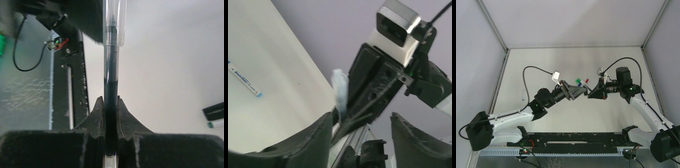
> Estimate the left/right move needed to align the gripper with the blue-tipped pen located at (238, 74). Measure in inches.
left by 10.7 in
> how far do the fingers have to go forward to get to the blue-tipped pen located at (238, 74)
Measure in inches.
7.5 in
